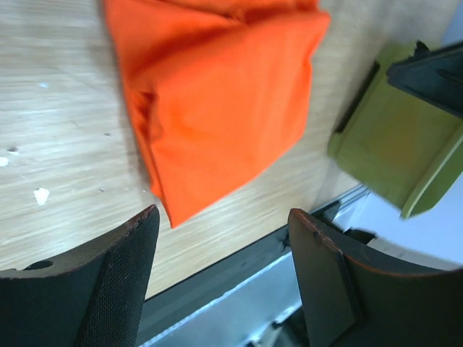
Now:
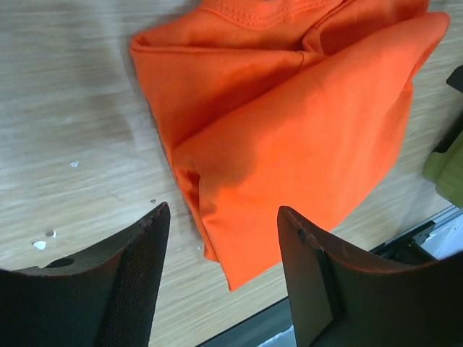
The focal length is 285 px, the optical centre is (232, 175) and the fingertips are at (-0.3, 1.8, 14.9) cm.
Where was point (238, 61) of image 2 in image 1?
[184, 15]
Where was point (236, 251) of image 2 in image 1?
[180, 184]
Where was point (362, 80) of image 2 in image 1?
[274, 48]
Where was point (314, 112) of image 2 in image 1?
[239, 65]
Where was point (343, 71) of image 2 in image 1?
[259, 40]
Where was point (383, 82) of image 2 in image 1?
[288, 53]
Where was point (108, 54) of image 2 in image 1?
out of view
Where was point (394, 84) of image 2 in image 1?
[296, 58]
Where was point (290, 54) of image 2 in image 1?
[221, 18]
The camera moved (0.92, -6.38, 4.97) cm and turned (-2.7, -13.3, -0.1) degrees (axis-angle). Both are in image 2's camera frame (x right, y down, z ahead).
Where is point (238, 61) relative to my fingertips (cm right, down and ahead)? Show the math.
In image 1: (184, 15)
Lens distortion: small
With the camera's turn undone = (184, 15) rotated by (2.7, 13.3, 0.1) degrees = (251, -1)
Disparity in y = -1 - 61 = -62 px
Pixels from centre = -1 - 175 = -176 px
Depth = (focal length * move down - pixels from centre * move ahead) / disparity = (285 * (-6.38) - (-176) * 4.97) / (-62) = (-1818.3 - (-874.72)) / (-62) = -943.58 / (-62) = 15.2 cm
Right of the camera = (x - centre x) * depth / focal length = (238 - 232) * 15.2 / 285 = 0.3 cm
Down from the camera = (y - centre y) * depth / focal length = (61 - 175) * 15.2 / 285 = -6.1 cm
From the fingertips = (right, down, depth) - fingertips = (0.3, -6.1, 15.2) - (-0.3, 1.8, 14.9) = (0.6, -7.9, 0.3) cm
Between the fingers? no
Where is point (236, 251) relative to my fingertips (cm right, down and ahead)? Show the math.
In image 1: (180, 184)
Lens distortion: small
With the camera's turn undone = (180, 184) rotated by (2.7, 13.3, 0.1) degrees = (247, 170)
Disparity in y = 170 - 251 = -81 px
Pixels from centre = 170 - 175 = -5 px
Depth = (focal length * move down - pixels from centre * move ahead) / disparity = (285 * (-6.38) - (-5) * 4.97) / (-81) = (-1818.3 - (-24.85)) / (-81) = -1793.45 / (-81) = 22.1 cm
Right of the camera = (x - centre x) * depth / focal length = (236 - 232) * 22.1 / 285 = 0.3 cm
Down from the camera = (y - centre y) * depth / focal length = (251 - 175) * 22.1 / 285 = 5.9 cm
From the fingertips = (right, down, depth) - fingertips = (0.3, 5.9, 22.1) - (-0.3, 1.8, 14.9) = (0.6, 4.1, 7.2) cm
Between the fingers? no
